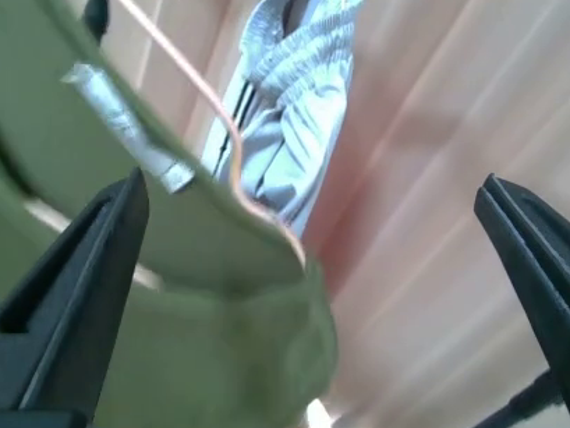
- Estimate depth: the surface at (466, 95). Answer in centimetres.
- roughly 69.6 cm
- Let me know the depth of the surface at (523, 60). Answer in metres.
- roughly 0.635 m
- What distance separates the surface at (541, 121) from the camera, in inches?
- roughly 26.4 in
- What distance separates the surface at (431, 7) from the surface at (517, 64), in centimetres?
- roughly 14.9 cm
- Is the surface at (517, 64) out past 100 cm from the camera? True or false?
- false
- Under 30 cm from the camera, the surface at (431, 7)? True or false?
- false
